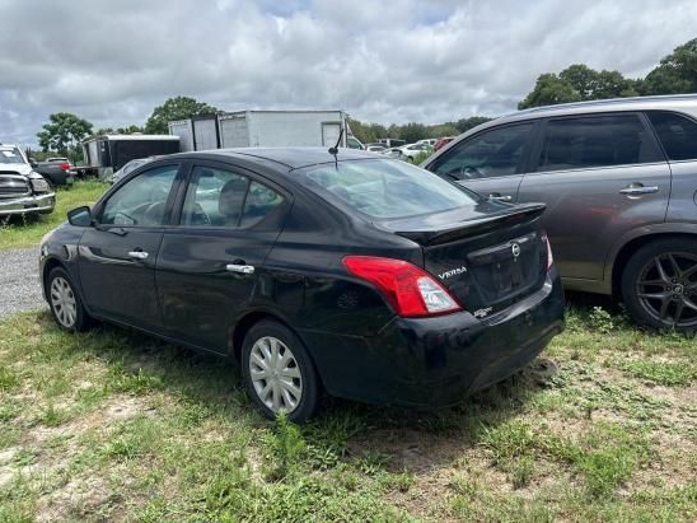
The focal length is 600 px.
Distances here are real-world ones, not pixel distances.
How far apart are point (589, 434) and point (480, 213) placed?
4.34 feet

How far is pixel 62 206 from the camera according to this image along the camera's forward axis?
61.7 feet

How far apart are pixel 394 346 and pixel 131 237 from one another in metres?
2.37

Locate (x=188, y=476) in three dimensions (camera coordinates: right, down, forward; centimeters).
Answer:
(-79, 106, 299)

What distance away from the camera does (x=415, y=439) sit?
3257mm

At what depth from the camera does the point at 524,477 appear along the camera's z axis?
2.82m

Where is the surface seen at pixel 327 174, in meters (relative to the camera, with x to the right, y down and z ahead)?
(-0.13, -0.52, 3.64)

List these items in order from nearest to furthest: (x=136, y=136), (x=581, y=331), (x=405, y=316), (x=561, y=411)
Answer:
(x=405, y=316)
(x=561, y=411)
(x=581, y=331)
(x=136, y=136)

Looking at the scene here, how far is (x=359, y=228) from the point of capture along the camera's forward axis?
3086 mm

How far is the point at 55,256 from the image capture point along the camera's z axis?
5.15m

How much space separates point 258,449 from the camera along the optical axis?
3218mm

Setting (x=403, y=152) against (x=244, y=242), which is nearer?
(x=244, y=242)

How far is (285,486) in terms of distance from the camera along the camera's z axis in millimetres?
2851

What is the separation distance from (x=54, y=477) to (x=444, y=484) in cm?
199

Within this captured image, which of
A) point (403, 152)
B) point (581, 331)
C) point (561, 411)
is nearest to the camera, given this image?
point (561, 411)

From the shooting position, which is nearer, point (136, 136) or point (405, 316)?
point (405, 316)

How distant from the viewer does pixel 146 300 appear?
13.8ft

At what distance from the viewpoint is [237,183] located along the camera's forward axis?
3.75m

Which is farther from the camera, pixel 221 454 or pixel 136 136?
pixel 136 136

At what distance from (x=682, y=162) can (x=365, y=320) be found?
9.62ft

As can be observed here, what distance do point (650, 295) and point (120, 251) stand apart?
3.91 meters

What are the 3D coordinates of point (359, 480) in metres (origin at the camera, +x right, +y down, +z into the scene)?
(0.05, 1.05, 2.90)

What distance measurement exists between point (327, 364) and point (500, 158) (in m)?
3.10
